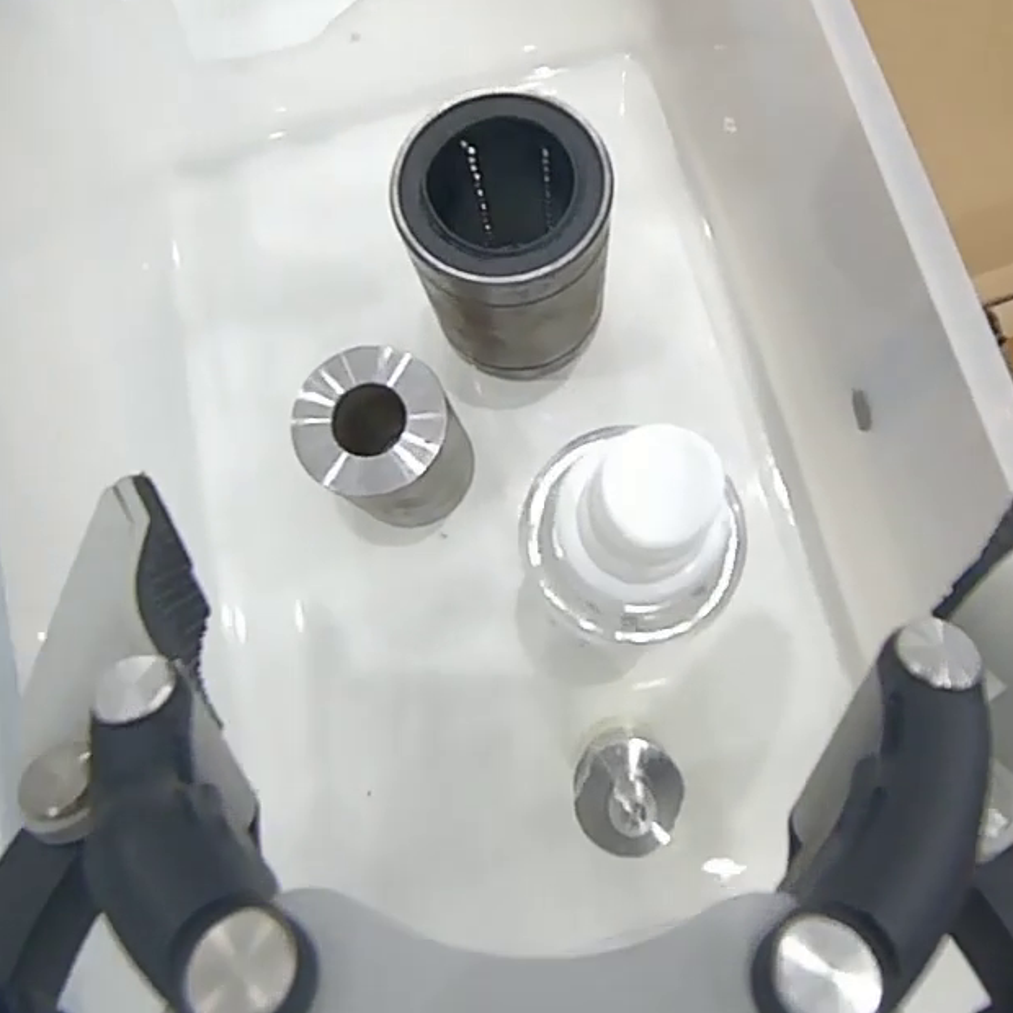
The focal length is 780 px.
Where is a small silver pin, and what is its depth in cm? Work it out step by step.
Pixel: (628, 786)
Endpoints: (607, 851), (645, 737)
Apparent span = √((645 - 607)² + (851 - 737)²) = 120 px
Real span ≈ 2.6 cm
Distance = focal length × real span / apparent span = 780 × 2.6 / 120 = 16.9 cm
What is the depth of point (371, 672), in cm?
22.0
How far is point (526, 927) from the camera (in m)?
0.203
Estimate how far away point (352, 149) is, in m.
0.259
